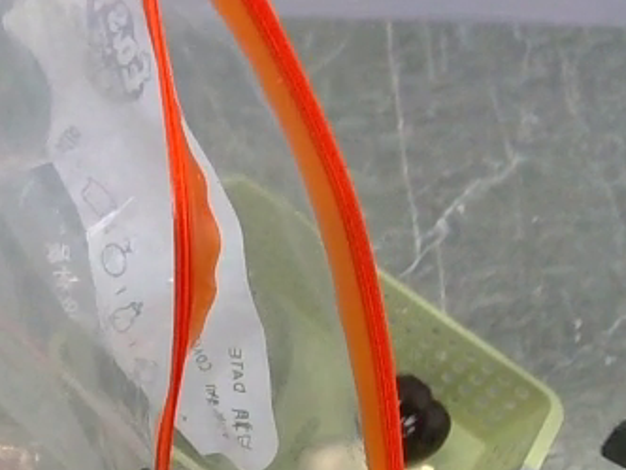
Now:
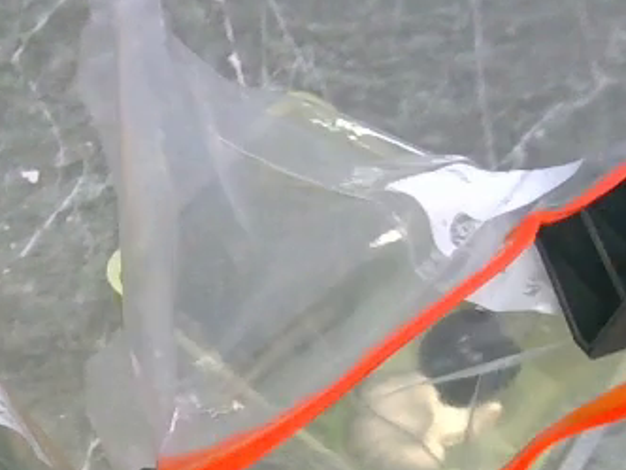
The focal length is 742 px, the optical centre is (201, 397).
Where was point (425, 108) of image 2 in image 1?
[353, 185]
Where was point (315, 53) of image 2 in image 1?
[249, 135]
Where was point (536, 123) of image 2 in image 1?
[457, 198]
